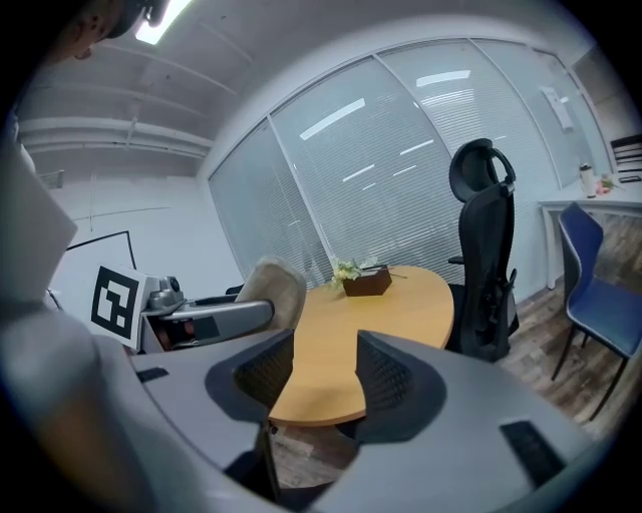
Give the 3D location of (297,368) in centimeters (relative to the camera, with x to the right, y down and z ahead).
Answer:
(-7.6, 31.5, 36.9)

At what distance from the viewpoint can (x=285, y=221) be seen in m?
1.273

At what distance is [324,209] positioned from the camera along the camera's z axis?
1.121m

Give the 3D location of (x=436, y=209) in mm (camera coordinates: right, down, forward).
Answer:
(744, -313, 842)

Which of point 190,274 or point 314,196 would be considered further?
point 190,274

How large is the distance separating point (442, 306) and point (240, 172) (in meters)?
1.853

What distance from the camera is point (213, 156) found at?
1.417 metres

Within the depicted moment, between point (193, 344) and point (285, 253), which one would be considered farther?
point (285, 253)

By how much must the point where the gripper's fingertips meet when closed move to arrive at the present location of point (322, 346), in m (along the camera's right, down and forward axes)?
(0.002, 0.227, 0.330)

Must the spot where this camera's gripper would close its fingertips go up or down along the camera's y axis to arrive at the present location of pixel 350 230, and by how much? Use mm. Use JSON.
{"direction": "up", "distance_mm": 245}

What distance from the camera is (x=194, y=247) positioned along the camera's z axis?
54.41 inches

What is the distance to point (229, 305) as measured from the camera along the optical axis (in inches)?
4.95

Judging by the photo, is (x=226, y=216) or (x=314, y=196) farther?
(x=226, y=216)

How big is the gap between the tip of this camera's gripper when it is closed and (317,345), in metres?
0.414

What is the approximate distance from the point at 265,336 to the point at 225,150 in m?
2.081

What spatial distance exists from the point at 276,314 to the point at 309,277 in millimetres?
1172

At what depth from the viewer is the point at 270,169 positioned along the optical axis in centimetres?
120.5

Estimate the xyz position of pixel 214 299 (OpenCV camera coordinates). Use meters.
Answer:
(-0.160, 0.061, 0.188)

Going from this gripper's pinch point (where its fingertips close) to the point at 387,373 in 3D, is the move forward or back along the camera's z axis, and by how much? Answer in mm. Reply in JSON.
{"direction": "back", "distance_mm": 36}

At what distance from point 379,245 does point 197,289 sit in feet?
5.953

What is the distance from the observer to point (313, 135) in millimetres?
1001

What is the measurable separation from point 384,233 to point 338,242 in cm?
34.4

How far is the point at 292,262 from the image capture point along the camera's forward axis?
134.1cm

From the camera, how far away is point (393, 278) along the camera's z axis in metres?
0.725

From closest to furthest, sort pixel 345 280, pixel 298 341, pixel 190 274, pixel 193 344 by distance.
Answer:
1. pixel 193 344
2. pixel 298 341
3. pixel 345 280
4. pixel 190 274

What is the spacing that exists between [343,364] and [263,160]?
1.580m

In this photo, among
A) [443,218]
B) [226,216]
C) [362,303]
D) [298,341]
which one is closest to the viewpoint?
[298,341]
